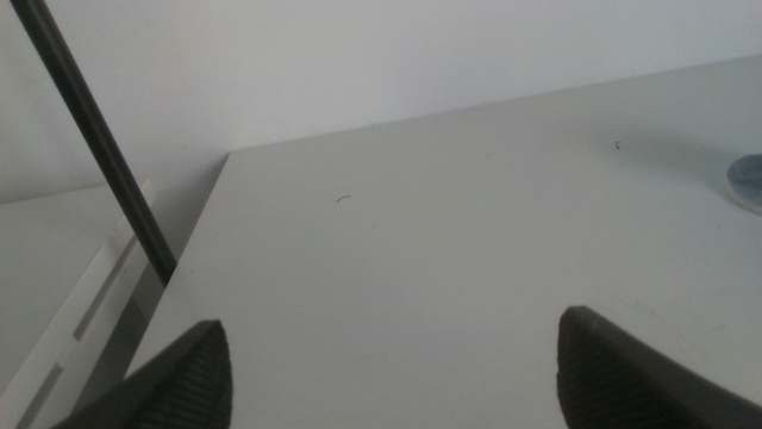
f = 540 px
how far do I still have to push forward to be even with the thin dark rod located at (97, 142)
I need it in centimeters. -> 30.3cm
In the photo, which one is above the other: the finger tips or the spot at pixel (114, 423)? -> the finger tips
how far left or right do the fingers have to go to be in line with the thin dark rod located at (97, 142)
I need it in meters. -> 0.218m left
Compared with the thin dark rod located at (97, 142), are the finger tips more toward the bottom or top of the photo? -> bottom
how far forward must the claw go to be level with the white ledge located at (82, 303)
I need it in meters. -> 0.314m
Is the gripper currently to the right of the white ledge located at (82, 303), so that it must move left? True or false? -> true
